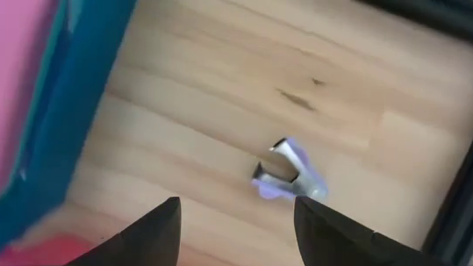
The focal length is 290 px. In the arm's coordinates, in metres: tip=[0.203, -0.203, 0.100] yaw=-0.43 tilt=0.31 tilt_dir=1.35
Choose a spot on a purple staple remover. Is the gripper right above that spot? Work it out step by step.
Purple staple remover: at (306, 185)
Where the gripper would land: (236, 175)
Error right in the image: about 0.051 m
Error up in the image: about -0.005 m
Image right, in the arm's axes = (cos(yaw), sin(yaw)) = (cos(-0.43), sin(-0.43)) = (0.909, -0.417)
Image up, in the arm's axes = (-sin(yaw), cos(yaw)) = (0.417, 0.909)
Move = error right * image right + error up * image up = 0.051 * (0.909, -0.417) + (-0.005) * (0.417, 0.909) = (0.044, -0.026) m
New position = tip + move = (0.203, -0.203) + (0.044, -0.026) = (0.247, -0.229) m
Distance to move = sqrt(0.044^2 + (-0.026)^2) = 0.051 m
Lined up (within 0.02 m)? 0.051 >= 0.02, so no
